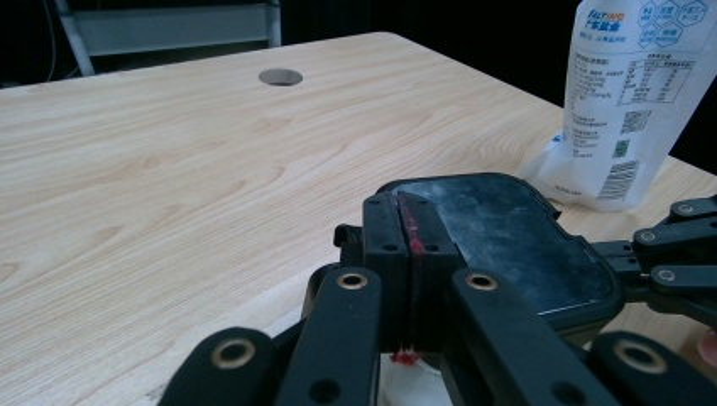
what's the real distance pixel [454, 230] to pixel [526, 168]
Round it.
Approx. 20cm
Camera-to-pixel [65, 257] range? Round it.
Approx. 21cm
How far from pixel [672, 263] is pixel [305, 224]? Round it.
Approx. 19cm
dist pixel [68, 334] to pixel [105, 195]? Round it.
Approx. 10cm
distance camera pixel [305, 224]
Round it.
Approx. 25cm
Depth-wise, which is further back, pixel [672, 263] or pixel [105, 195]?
Pixel [105, 195]
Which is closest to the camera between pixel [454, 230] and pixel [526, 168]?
Pixel [454, 230]
